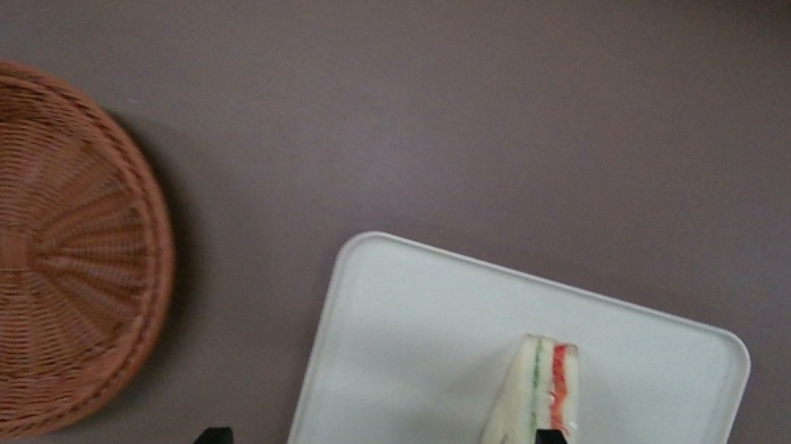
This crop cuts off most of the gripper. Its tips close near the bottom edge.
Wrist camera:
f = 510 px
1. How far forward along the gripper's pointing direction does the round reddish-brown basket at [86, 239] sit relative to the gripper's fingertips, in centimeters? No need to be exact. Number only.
28
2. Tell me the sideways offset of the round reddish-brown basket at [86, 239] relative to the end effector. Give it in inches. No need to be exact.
left: 11
